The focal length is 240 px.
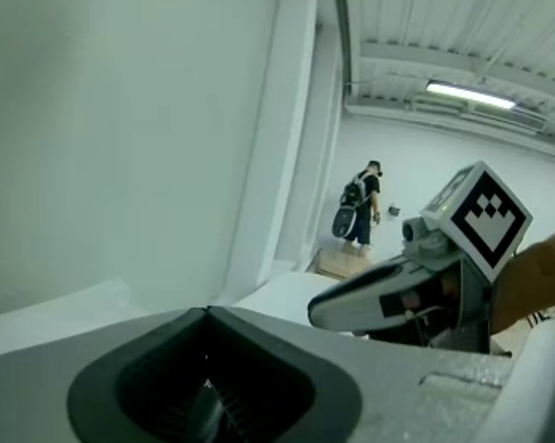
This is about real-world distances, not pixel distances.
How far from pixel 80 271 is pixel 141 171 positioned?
0.266 meters

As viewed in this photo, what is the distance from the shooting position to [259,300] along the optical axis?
1.103 meters

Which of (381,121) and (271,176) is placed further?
(381,121)

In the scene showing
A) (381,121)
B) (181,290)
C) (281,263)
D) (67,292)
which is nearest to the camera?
(67,292)

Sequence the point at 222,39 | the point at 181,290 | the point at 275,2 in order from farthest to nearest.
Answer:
the point at 275,2
the point at 181,290
the point at 222,39

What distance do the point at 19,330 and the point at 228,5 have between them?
1.014 m

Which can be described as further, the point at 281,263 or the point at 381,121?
the point at 381,121

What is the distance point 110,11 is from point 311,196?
192.2cm

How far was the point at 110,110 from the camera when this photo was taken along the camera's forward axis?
0.360 meters

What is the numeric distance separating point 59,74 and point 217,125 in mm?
559

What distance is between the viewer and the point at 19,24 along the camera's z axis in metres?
0.142

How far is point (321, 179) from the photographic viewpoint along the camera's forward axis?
9.337 ft

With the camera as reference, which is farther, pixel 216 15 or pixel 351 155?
pixel 351 155

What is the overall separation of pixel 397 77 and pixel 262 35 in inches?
120.21

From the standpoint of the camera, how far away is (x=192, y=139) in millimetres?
650

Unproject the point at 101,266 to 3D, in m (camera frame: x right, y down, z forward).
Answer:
(-0.381, 0.116, 0.443)

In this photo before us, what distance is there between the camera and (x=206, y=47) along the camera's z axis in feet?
1.925

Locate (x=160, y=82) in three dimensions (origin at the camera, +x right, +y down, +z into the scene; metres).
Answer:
(-0.265, -0.332, 0.463)

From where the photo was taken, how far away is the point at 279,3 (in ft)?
3.329

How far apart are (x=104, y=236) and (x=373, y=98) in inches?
185.16

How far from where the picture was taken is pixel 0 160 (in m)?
0.192

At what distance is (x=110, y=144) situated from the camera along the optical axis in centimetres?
38.6

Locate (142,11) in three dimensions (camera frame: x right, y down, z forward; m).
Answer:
(-0.261, -0.450, 0.341)
